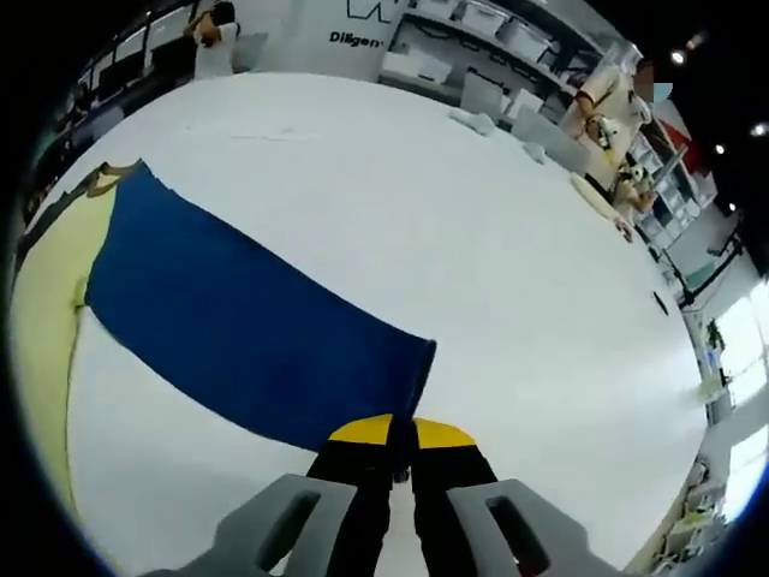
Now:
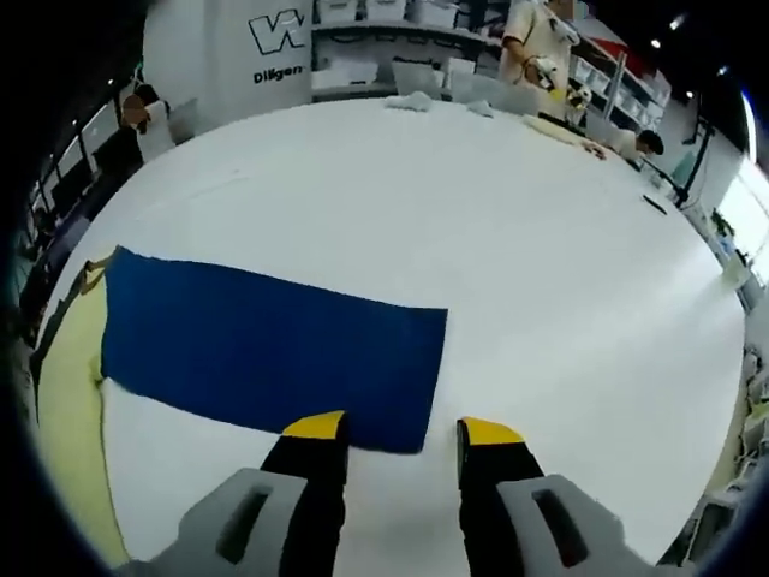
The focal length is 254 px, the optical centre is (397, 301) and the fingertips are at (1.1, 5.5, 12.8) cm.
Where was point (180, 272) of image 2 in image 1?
[195, 218]
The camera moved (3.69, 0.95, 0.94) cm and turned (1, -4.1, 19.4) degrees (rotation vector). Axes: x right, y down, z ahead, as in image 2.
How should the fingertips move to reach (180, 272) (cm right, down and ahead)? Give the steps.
Match in image 1: (195, 218)
Lens distortion: too large to triangulate
Depth by eye: about 16.5 cm
Right of the camera: about -19.4 cm
Down from the camera: about -2.6 cm
From the fingertips = (right, down, depth) - fingertips = (-19.4, -2.6, 16.5) - (1.1, 5.5, 12.8) = (-20.5, -8.1, 3.7) cm
If I closed now, would that point be between the fingertips? no
